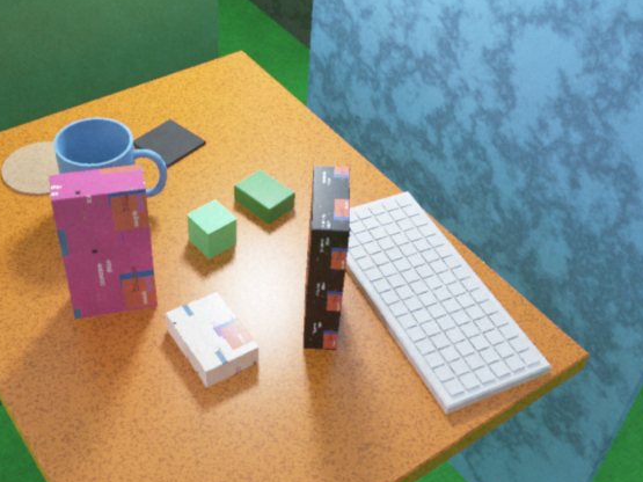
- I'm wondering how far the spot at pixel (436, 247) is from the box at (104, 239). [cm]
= 39.1
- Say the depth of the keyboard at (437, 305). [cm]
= 98.6
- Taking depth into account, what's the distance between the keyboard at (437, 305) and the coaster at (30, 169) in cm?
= 54.2
